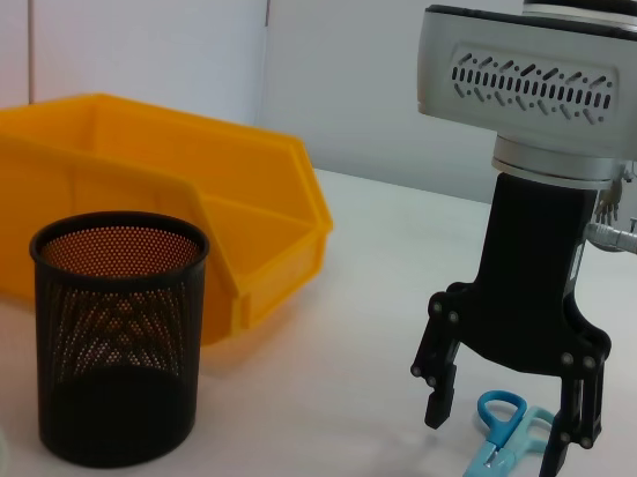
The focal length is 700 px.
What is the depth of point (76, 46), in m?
0.545
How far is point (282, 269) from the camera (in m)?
0.455
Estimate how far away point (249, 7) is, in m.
0.804
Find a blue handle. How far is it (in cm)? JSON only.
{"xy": [502, 431], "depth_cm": 39.7}
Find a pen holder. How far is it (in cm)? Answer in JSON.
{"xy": [132, 424], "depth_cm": 33.9}
